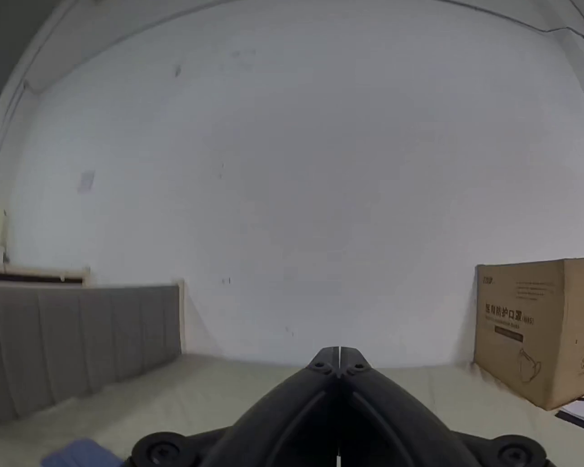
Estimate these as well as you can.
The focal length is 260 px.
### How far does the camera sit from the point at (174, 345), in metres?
1.156 m

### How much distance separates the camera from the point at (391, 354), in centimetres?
106.3 cm

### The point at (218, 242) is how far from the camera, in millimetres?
1312 mm

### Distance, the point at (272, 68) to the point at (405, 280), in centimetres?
148.2 cm

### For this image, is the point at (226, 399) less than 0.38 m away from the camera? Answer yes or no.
no

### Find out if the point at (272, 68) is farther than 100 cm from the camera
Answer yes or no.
yes

